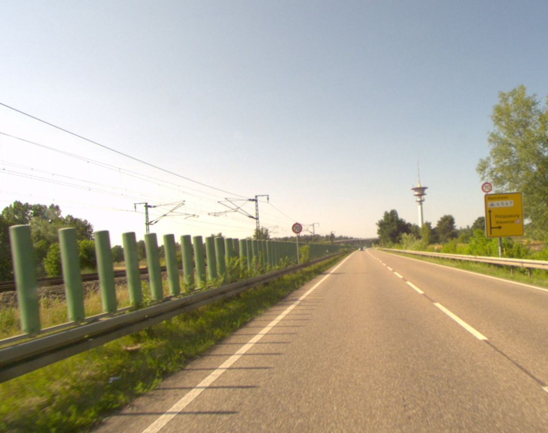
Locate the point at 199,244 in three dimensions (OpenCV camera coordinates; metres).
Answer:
(-1.61, 0.68, 9.47)

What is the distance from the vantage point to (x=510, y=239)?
75.4ft

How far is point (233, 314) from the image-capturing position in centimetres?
963

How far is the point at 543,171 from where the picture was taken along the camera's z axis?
19322 millimetres

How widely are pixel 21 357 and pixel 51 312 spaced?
45.0 feet

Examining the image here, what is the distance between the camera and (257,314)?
31.5ft

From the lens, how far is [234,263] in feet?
36.4

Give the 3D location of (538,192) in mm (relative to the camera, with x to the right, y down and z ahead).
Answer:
(17154, -1681, 22324)

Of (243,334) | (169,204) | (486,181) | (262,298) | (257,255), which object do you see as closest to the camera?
(243,334)

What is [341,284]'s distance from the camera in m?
16.3

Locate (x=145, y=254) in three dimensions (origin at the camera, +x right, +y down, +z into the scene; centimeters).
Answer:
(-217, 70, 749)

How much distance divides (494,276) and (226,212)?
1416 inches

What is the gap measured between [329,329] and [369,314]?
70.0 inches

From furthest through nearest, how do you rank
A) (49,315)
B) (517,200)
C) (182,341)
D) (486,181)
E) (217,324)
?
(486,181) → (517,200) → (49,315) → (217,324) → (182,341)

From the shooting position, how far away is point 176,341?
6980 millimetres

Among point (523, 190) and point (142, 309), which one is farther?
point (523, 190)

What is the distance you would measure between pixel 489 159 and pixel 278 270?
1736 cm

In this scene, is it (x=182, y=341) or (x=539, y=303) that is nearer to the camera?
(x=182, y=341)

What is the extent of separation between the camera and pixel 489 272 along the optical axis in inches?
750

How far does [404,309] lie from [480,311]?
6.15 ft

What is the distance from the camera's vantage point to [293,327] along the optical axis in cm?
802

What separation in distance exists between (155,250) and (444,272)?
16749mm

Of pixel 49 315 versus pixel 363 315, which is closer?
pixel 363 315
